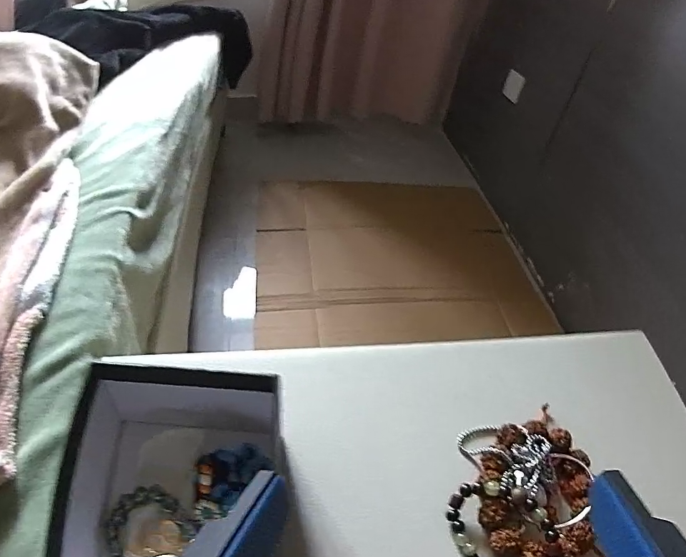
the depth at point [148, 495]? 19.5 cm
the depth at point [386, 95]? 149.1 cm
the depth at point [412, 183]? 133.7 cm
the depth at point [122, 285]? 37.6 cm
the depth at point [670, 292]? 61.8 cm
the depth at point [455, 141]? 154.0 cm
